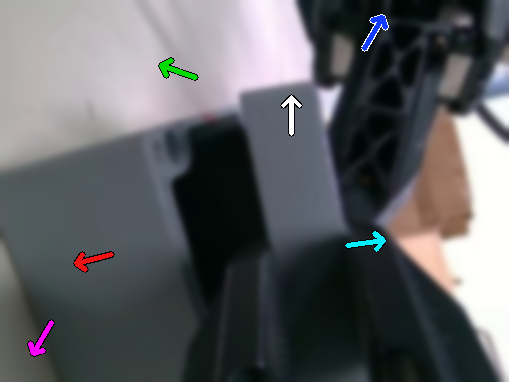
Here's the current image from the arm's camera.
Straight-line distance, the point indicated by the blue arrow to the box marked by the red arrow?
The distance from the point indicated by the blue arrow to the box marked by the red arrow is 4.2 inches.
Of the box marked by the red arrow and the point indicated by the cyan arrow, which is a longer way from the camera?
Looking at the box marked by the red arrow and the point indicated by the cyan arrow, the one further back is the box marked by the red arrow.
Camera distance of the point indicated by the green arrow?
From the lens, the point indicated by the green arrow is about 8.1 inches away.
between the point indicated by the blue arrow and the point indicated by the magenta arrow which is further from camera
Of the point indicated by the blue arrow and the point indicated by the magenta arrow, the more distant from the viewpoint is the point indicated by the blue arrow.
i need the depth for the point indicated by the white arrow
The distance between the camera and the point indicated by the white arrow comes out to 3.6 inches.
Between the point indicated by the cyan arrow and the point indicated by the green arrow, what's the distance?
The distance from the point indicated by the cyan arrow to the point indicated by the green arrow is 6.0 inches.
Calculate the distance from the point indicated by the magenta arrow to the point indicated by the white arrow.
distance from the point indicated by the magenta arrow to the point indicated by the white arrow is roughly 3.3 inches
